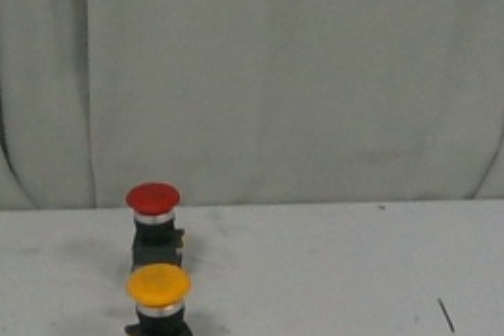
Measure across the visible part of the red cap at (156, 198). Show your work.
Actual size ≈ 3.6 cm
Endpoints: (126, 198), (178, 198)
Size in pixels = 178 - 126 = 52 px
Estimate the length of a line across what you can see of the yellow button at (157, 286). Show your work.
Actual size ≈ 3.7 cm
Endpoints: (126, 286), (189, 286)
Size in pixels = 189 - 126 = 63 px
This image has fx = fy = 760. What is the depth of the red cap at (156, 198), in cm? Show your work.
Depth = focal length · actual size / size in pixels = 760 · 3.6 / 52 = 52.6 cm
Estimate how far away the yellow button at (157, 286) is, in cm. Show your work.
Depth = focal length · actual size / size in pixels = 760 · 3.7 / 63 = 44.6 cm
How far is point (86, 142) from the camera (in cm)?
62.8
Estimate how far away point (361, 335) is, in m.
0.519
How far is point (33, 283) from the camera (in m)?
0.582
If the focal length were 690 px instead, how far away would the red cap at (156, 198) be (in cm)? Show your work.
Depth = focal length · actual size / size in pixels = 690 · 3.6 / 52 = 47.8 cm
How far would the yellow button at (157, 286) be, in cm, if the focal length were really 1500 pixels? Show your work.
Depth = focal length · actual size / size in pixels = 1500 · 3.7 / 63 = 88.1 cm
